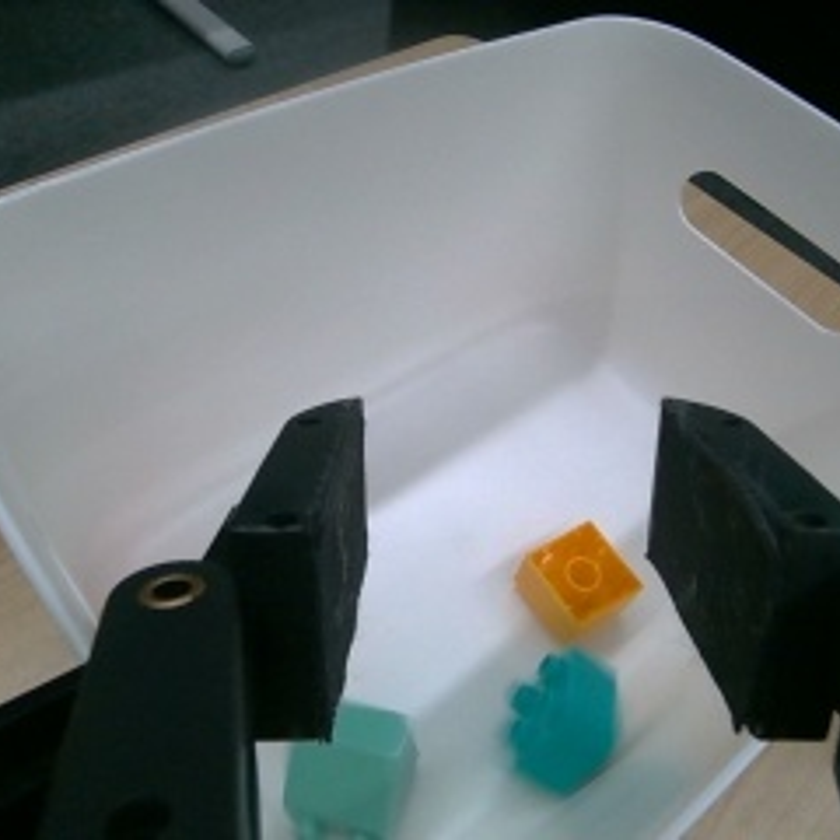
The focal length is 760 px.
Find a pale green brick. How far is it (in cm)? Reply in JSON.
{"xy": [348, 768], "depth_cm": 21.8}
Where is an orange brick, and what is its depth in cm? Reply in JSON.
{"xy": [582, 575], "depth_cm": 27.5}
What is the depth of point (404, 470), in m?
0.308
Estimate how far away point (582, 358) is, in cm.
35.7
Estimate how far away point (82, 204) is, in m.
0.178
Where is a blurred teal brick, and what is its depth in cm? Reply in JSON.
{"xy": [561, 719], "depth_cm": 24.0}
